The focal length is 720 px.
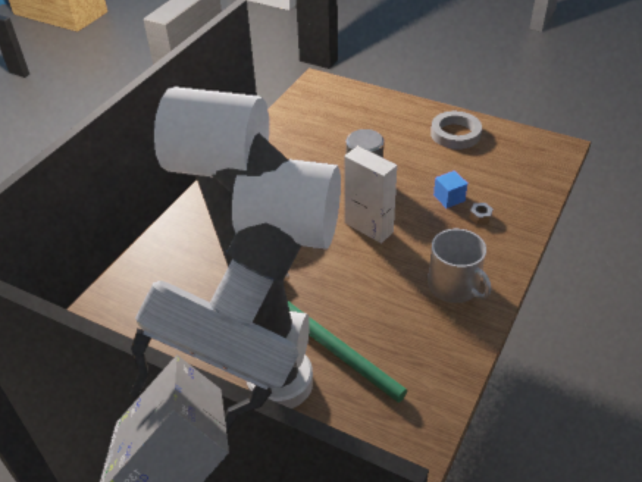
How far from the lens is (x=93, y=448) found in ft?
3.853

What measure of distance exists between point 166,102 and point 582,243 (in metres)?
1.960

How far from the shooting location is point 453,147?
5.122 feet

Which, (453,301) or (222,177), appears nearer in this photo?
(222,177)

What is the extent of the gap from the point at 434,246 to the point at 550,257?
3.917 ft

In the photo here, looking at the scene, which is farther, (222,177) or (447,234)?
(447,234)

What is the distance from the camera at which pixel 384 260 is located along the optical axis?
4.354 ft

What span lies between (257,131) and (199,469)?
1.014ft

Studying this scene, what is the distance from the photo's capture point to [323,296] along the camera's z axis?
1269 millimetres

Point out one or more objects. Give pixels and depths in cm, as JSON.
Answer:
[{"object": "box", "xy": [369, 193], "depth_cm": 130.0}, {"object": "mug", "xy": [456, 277], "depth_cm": 120.4}, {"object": "block", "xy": [450, 188], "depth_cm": 139.8}]

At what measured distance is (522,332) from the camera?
208.9 centimetres

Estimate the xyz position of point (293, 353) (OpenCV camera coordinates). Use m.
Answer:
(-0.027, 0.108, 0.692)

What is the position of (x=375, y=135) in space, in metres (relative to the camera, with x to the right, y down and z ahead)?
(0.107, -0.206, 1.420)

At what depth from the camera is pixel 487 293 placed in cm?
119.8

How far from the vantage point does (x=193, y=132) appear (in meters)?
0.655

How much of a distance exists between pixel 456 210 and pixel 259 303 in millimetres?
812

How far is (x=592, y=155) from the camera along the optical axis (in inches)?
105.48
